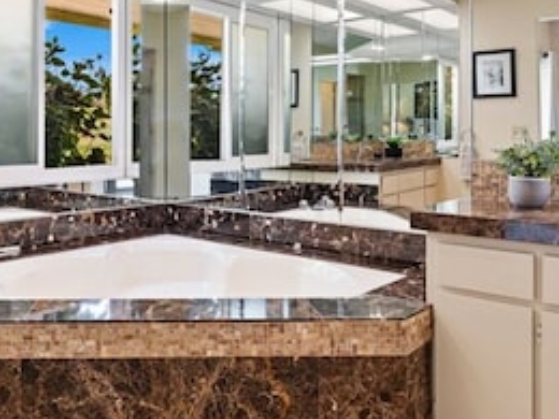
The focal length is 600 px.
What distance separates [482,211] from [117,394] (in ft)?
4.70

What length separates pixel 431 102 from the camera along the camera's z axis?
2763 millimetres

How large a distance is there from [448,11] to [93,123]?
191 centimetres

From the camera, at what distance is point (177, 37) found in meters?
3.51

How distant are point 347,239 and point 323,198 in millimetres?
310

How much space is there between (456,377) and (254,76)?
1.83 metres

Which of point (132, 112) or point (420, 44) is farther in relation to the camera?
point (132, 112)

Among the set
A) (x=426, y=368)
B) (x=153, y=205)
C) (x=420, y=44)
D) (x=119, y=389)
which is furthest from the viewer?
(x=153, y=205)

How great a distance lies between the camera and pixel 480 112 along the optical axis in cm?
267

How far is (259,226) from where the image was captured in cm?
305

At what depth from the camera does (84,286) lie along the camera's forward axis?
2686 mm

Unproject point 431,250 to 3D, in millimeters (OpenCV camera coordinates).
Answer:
(520, 132, 2312)

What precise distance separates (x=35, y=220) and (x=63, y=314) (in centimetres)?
96

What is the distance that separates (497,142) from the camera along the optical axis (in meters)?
2.65

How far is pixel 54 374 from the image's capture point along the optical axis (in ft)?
6.17

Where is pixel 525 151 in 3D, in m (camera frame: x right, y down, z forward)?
(0.92, -0.24, 2.50)

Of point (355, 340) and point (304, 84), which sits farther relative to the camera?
point (304, 84)

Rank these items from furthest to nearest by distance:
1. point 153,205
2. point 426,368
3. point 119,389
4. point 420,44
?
point 153,205, point 420,44, point 426,368, point 119,389

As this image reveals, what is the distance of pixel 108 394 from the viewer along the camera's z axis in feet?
6.34

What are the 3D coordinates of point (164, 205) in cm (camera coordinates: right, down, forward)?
(-67, -3, 340)

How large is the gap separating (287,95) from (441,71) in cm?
80

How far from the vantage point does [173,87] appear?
3.57 meters

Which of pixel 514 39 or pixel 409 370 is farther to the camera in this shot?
pixel 514 39
